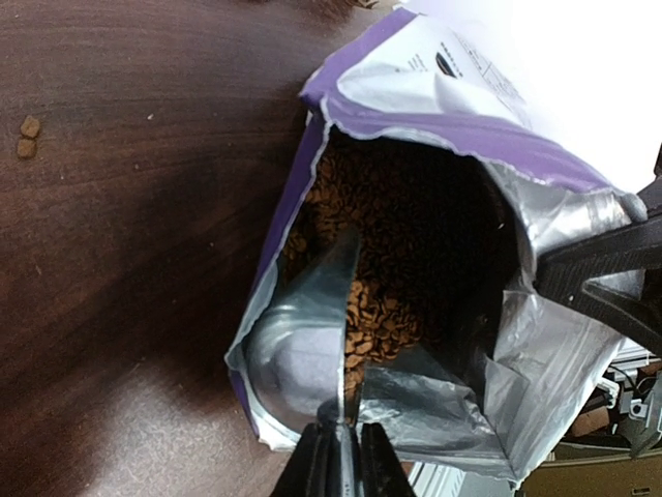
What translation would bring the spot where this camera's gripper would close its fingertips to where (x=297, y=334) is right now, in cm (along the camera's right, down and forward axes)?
(-1.3, -3.1, 0.5)

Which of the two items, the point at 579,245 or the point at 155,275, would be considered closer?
the point at 579,245

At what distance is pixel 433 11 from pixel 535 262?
0.723 metres

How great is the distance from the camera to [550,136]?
56.4 centimetres

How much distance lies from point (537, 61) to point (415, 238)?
22.17 inches

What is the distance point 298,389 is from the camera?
0.093m

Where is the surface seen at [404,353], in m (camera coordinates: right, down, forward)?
(0.040, 0.058, 0.207)

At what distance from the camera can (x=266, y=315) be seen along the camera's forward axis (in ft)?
0.357

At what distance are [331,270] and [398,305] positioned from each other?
0.120 meters

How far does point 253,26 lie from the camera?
8.50 inches

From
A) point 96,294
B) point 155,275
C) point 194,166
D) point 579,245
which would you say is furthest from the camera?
point 194,166

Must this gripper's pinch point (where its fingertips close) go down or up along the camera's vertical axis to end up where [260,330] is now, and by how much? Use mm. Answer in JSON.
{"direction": "up", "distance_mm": 31}

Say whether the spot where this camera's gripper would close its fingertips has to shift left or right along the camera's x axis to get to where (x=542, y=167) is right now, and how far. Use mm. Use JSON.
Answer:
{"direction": "right", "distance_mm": 47}

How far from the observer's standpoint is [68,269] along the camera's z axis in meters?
0.104

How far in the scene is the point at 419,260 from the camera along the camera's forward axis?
0.249m

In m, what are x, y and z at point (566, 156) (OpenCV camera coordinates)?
(0.060, -0.027, 0.076)

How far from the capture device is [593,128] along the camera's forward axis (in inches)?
20.33

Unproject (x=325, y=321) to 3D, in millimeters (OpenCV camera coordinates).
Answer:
(-4, 18, 99)

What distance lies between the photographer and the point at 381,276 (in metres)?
0.226

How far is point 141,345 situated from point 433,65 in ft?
0.572

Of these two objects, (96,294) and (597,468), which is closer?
(96,294)

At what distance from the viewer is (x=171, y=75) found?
0.507ft

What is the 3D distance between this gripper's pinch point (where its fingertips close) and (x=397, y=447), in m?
0.064

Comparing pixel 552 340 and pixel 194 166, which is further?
pixel 194 166

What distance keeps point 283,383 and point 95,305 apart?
0.266 feet

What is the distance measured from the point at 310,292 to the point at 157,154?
10.3 centimetres

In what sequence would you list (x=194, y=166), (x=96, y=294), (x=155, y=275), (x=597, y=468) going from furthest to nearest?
(x=597, y=468), (x=194, y=166), (x=155, y=275), (x=96, y=294)
